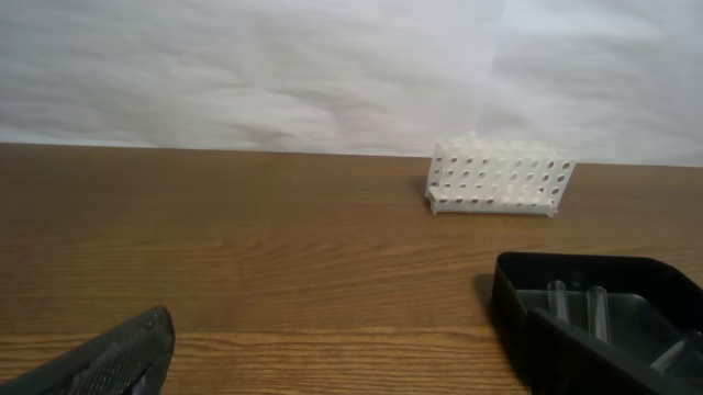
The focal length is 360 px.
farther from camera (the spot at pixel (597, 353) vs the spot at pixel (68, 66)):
the spot at pixel (68, 66)
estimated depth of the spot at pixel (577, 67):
58.5cm
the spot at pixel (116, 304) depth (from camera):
31.7cm
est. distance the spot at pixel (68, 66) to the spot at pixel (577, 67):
80.8cm
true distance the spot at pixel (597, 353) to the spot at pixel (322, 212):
41.1cm
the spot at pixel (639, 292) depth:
36.6cm
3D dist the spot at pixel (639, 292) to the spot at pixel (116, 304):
51.3cm
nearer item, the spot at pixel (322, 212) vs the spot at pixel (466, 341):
the spot at pixel (466, 341)
